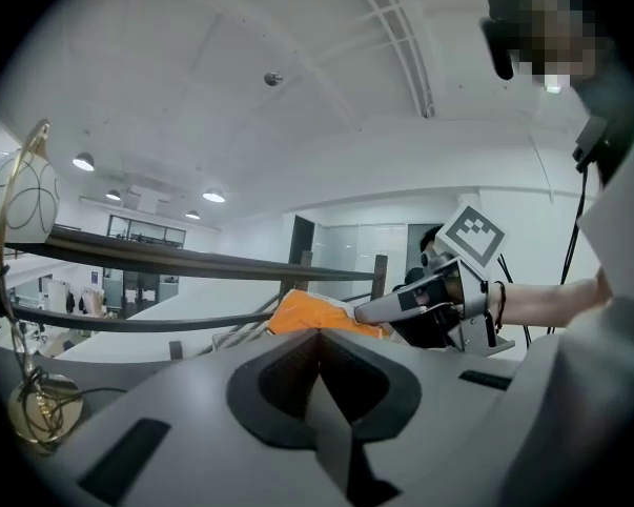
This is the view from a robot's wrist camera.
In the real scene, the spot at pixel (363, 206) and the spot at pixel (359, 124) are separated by 1.92 metres, point to point.
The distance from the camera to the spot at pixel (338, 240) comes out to 4.13 metres.
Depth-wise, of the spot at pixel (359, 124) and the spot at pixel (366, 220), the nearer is the spot at pixel (359, 124).
